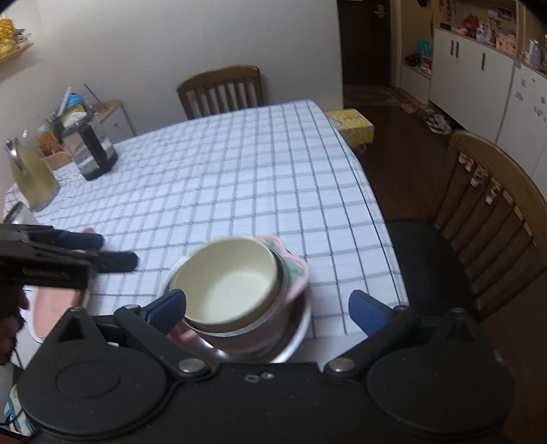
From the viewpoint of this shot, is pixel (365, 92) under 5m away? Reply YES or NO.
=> YES.
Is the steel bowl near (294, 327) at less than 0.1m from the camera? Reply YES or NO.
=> NO.
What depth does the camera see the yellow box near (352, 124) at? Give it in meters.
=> 1.222m.
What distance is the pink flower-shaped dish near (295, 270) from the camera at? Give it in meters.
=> 0.258m.
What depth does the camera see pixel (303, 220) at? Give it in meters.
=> 0.406m.
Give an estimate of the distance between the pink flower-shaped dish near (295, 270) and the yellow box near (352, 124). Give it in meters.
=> 1.224m.
